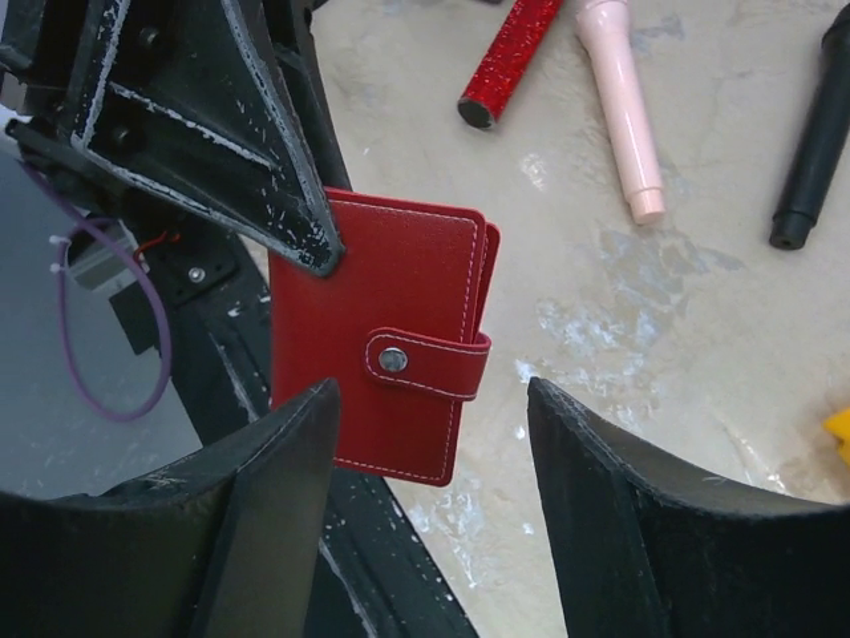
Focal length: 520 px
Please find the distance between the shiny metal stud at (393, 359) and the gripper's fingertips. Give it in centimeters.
2.9 centimeters

